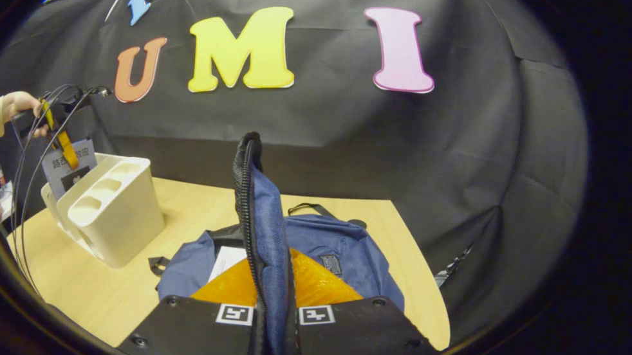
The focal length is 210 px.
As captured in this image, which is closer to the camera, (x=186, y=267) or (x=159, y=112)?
(x=186, y=267)

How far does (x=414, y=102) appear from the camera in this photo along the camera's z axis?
466 millimetres

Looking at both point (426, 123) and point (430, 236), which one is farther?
point (430, 236)

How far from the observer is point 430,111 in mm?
472

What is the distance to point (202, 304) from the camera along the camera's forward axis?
0.060 metres

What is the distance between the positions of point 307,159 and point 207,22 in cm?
62.8

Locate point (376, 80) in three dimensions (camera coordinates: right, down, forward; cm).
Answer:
(16.6, -27.0, 45.0)

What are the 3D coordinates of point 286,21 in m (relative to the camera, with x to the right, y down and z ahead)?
(-0.057, -0.501, 0.417)

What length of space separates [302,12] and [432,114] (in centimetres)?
49.1

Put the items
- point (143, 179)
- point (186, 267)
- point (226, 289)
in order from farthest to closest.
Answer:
1. point (143, 179)
2. point (186, 267)
3. point (226, 289)

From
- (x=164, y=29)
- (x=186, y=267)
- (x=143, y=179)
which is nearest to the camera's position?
(x=186, y=267)

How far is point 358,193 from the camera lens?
0.644m

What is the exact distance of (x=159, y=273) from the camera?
0.820 feet

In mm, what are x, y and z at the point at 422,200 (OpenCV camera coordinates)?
(350, 89, 599)

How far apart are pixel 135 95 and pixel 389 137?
0.924m

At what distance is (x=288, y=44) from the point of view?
0.448 metres

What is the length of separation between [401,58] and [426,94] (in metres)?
0.124

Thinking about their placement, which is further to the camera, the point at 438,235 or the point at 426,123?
the point at 438,235

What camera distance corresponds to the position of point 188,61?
0.470 meters

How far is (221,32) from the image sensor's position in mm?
430

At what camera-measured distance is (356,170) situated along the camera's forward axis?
23.31 inches

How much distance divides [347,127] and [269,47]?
1.115 ft

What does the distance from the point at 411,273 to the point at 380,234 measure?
15.2 cm
